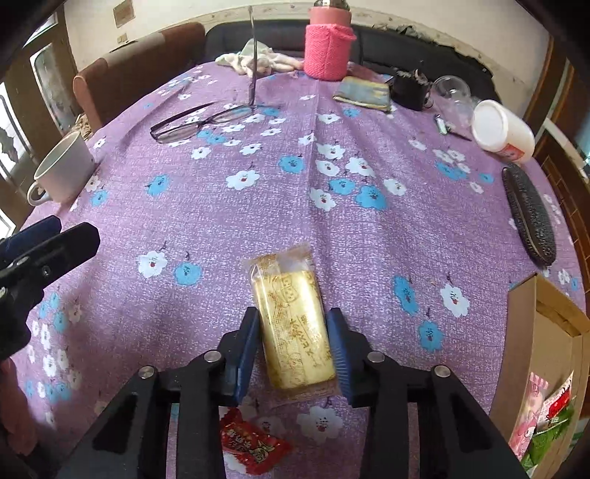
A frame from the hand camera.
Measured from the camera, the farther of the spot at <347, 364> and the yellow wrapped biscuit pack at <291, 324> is the yellow wrapped biscuit pack at <291, 324>.
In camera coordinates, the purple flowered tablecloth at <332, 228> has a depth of 15 cm.
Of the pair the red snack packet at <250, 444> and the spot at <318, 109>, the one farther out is the spot at <318, 109>.
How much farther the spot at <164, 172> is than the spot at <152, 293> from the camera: 6 cm.
